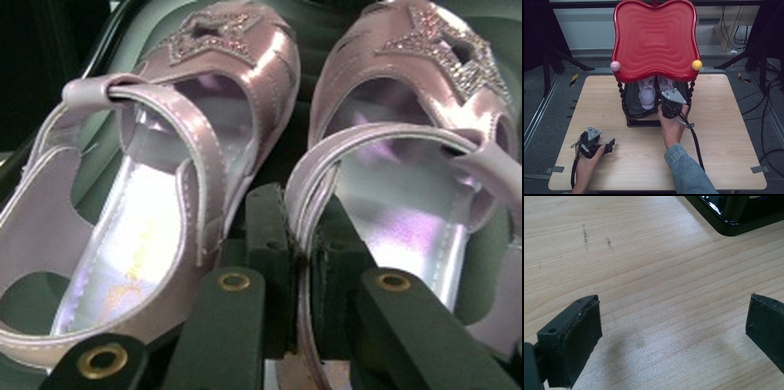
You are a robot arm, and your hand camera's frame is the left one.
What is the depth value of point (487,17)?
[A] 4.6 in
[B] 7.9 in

B

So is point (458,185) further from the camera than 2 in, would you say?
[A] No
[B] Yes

B

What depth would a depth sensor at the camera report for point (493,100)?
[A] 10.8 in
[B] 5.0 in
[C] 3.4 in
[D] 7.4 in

B

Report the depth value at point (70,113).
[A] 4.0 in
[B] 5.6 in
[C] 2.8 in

A

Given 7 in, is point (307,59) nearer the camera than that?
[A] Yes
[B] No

B

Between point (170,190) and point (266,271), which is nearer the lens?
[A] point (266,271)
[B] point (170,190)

A

